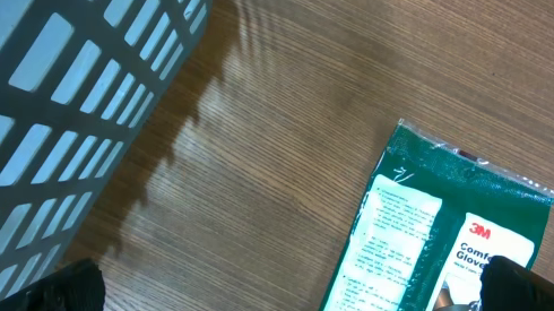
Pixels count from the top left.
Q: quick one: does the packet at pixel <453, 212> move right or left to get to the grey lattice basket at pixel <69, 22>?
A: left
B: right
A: A
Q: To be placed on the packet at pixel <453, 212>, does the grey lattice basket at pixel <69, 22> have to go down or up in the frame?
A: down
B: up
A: A
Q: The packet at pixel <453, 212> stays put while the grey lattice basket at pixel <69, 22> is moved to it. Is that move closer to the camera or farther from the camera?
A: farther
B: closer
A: A
